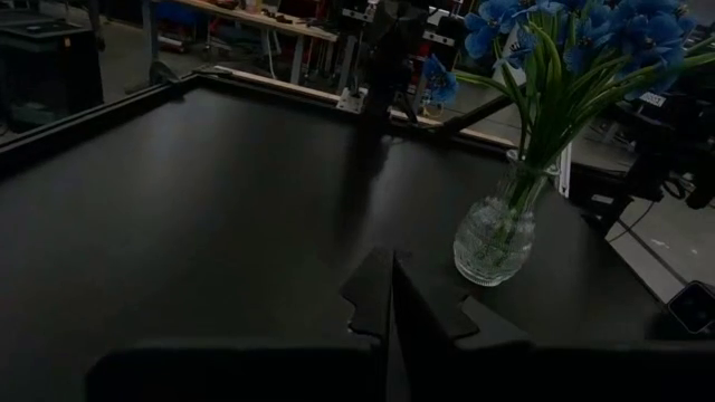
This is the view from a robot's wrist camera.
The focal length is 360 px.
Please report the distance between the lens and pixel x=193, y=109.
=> 606 mm
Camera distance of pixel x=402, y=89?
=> 707 mm
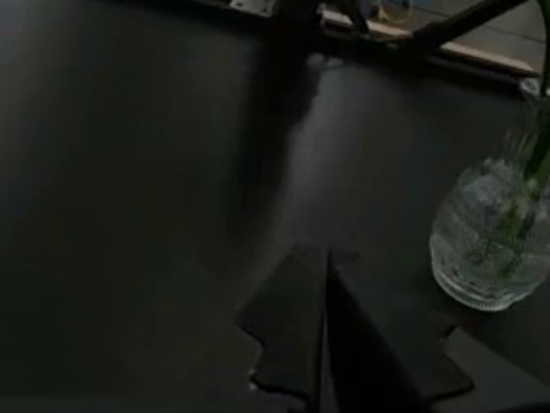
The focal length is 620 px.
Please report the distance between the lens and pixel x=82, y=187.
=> 390 mm
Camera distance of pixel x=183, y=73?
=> 576 mm
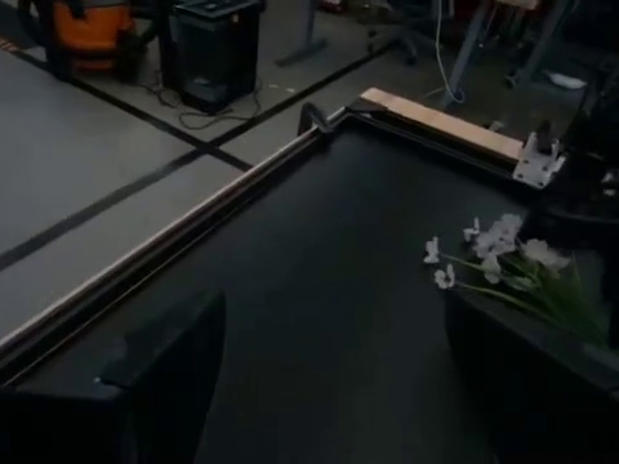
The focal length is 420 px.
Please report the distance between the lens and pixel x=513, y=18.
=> 3476 mm
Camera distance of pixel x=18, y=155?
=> 1946 mm
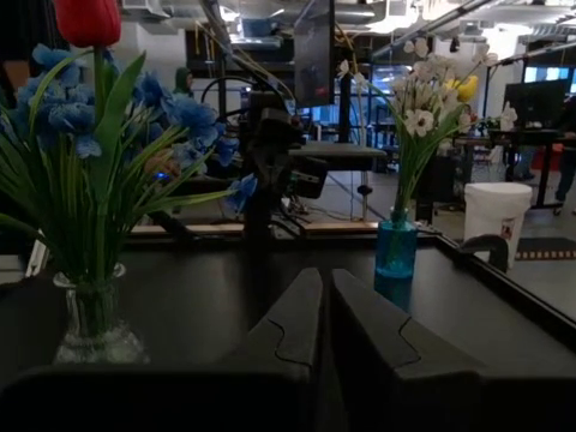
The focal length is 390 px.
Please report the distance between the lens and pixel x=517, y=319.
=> 493 mm
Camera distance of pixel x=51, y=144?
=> 244 mm
